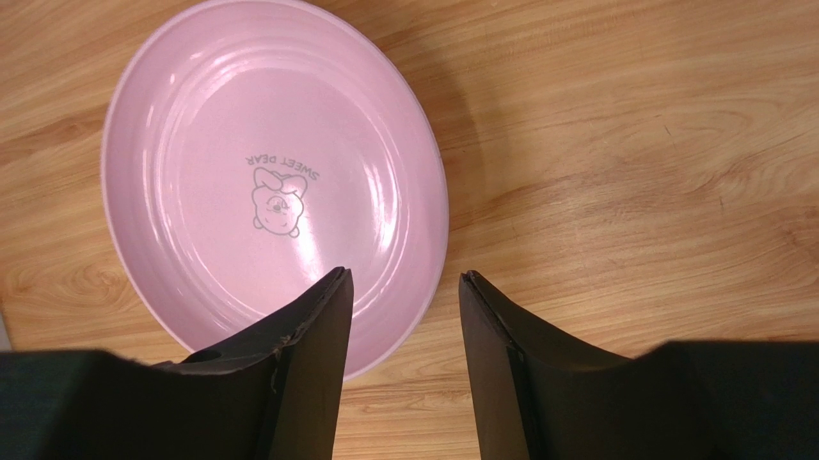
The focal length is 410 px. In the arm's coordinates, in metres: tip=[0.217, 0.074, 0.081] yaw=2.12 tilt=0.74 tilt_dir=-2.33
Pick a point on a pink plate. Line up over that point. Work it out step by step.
Pink plate: at (274, 183)
Going straight down, the gripper lands at: (425, 249)
Gap right in the picture: about -0.085 m
Gap up in the picture: about 0.029 m
Picture right, in the arm's axes = (cos(yaw), sin(yaw)) = (cos(2.12), sin(2.12)) = (-0.522, 0.853)
Picture up, in the arm's axes = (-sin(yaw), cos(yaw)) = (-0.853, -0.522)
Move = gap right * picture right + gap up * picture up = -0.085 * (-0.522, 0.853) + 0.029 * (-0.853, -0.522) = (0.020, -0.088) m
New position = tip + move = (0.217, 0.074) + (0.020, -0.088) = (0.237, -0.014) m
Distance to move = sqrt(0.020^2 + (-0.088)^2) = 0.090 m
Lined up before the move (within 0.02 m)? 0.090 >= 0.02, so no
